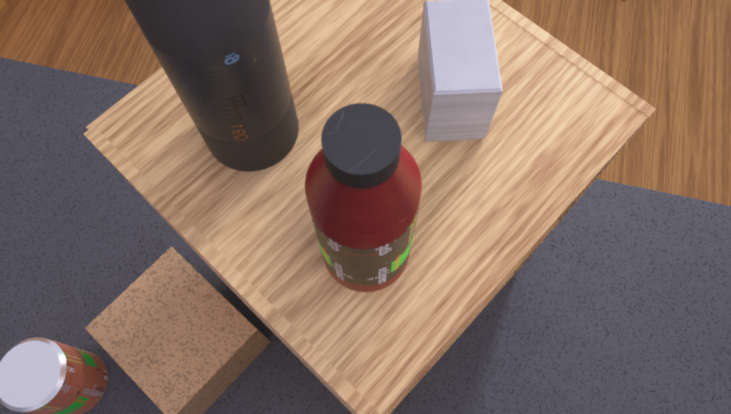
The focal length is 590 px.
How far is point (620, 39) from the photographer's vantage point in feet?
6.192

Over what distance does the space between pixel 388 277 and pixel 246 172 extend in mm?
116

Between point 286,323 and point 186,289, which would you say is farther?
point 186,289

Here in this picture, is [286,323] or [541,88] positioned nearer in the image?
[286,323]

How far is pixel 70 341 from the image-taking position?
2.372ft

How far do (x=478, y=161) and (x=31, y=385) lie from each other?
20.20 inches

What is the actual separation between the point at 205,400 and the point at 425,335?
0.419 m

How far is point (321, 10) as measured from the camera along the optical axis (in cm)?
41.2

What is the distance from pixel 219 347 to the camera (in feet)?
2.070

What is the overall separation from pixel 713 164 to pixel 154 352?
1674 millimetres

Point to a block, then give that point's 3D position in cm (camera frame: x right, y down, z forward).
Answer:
[458,70], at (5.1, -7.5, 32.5)

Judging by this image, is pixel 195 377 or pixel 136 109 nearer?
pixel 136 109

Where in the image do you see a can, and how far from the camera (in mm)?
(51,378), 601 mm

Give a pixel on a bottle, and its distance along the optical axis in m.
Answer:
[364, 197], 0.233 m

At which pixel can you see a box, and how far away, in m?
[178, 336], 0.635 m

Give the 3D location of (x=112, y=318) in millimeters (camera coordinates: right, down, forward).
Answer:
(-275, 121, 643)

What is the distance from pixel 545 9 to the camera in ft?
6.347

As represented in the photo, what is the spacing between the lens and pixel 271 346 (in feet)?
2.355

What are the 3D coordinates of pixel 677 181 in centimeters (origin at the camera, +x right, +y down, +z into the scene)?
(89.8, -7.3, 170.4)

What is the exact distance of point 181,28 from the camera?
24.0cm

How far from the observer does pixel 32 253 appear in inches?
30.13
